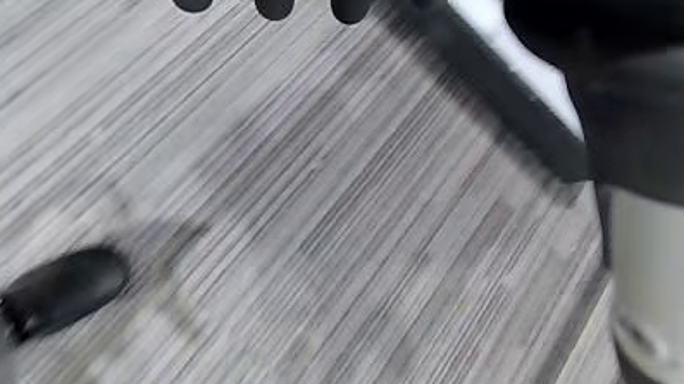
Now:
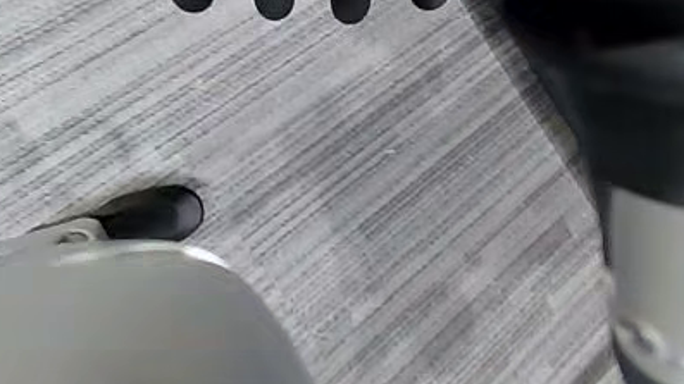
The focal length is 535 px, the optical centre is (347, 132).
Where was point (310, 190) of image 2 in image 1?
[241, 220]
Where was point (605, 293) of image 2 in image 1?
[558, 263]
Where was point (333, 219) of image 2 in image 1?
[271, 245]
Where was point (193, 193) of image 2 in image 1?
[111, 252]
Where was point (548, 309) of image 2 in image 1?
[507, 290]
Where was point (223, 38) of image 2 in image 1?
[115, 82]
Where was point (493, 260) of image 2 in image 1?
[442, 253]
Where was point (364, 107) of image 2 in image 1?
[281, 124]
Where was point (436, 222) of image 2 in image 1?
[378, 226]
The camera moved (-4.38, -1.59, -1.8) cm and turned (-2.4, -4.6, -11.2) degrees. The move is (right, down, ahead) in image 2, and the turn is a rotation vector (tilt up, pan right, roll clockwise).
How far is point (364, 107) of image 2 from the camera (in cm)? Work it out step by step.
Same point in image 1: (281, 124)
Lens distortion: small
With the camera's turn undone = (281, 124) rotated by (2.4, 4.6, 11.2) degrees = (329, 93)
Shift in x = 329 - 364 = -35 px
Pixels from centre = 329 - 347 = -18 px
Depth = (focal length * move right - pixels from centre * move ahead) / shift = (535 * (-4.38) - (-18) * (-1.8)) / (-35) = (-2343.3 - 32.4) / (-35) = -2375.7 / (-35) = 67.9 cm
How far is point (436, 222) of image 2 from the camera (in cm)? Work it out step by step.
Same point in image 1: (378, 226)
Lens distortion: small
With the camera's turn undone = (378, 226) rotated by (2.4, 4.6, 11.2) degrees = (404, 212)
Shift in x = 404 - 436 = -32 px
Pixels from centre = 404 - 347 = 57 px
Depth = (focal length * move right - pixels from centre * move ahead) / shift = (535 * (-4.38) - 57 * (-1.8)) / (-32) = (-2343.3 - (-102.6)) / (-32) = -2240.7 / (-32) = 70.0 cm
